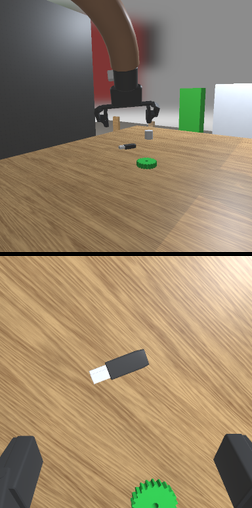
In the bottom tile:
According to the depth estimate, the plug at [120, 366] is 18.0 centimeters from the camera.
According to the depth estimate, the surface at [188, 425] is 20.5 centimeters from the camera.
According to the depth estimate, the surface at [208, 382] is 20.3 centimeters from the camera.
